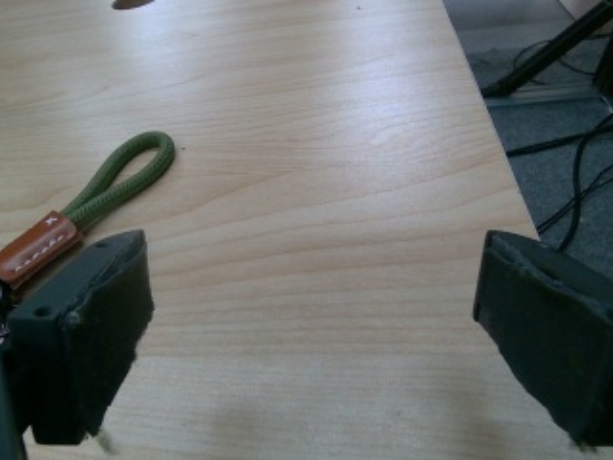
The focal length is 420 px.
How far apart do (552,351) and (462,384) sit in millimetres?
47

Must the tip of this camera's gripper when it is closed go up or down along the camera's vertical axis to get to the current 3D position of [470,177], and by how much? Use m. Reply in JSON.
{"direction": "up", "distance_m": 0.027}

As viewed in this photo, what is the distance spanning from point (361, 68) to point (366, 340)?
164 millimetres

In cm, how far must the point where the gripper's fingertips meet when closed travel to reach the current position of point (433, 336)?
4.6

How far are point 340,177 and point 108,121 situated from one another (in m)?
0.145

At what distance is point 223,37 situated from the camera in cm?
28.8

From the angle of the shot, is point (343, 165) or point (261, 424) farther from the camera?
point (343, 165)

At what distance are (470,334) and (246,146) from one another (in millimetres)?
128

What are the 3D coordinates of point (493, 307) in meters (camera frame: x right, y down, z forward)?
(0.039, 0.016, 0.090)

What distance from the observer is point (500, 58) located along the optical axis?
4.784 feet

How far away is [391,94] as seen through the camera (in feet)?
0.697

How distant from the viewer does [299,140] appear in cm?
19.6

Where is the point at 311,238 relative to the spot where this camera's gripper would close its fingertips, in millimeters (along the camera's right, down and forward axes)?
(0, -3, 43)

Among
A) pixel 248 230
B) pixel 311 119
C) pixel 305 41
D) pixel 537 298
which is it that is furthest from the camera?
pixel 305 41

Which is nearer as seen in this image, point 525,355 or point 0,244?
point 525,355

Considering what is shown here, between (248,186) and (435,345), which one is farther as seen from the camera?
(248,186)

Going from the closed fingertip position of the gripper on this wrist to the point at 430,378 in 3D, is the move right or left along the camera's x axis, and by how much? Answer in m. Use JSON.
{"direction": "right", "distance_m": 0.033}

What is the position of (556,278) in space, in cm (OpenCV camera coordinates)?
(4.3, 0.8, 7.4)

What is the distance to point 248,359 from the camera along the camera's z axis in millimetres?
127

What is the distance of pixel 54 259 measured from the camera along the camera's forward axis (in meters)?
0.163

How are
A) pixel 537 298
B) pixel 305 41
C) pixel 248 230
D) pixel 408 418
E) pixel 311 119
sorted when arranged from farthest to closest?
pixel 305 41 → pixel 311 119 → pixel 248 230 → pixel 408 418 → pixel 537 298

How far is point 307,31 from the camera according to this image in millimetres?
275

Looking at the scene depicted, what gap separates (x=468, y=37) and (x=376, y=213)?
1.687m

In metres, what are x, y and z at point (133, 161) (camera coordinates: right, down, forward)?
(-0.086, -0.034, 0.202)

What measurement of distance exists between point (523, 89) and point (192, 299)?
1.448 metres

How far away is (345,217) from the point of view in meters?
0.161

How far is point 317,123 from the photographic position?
0.204 metres
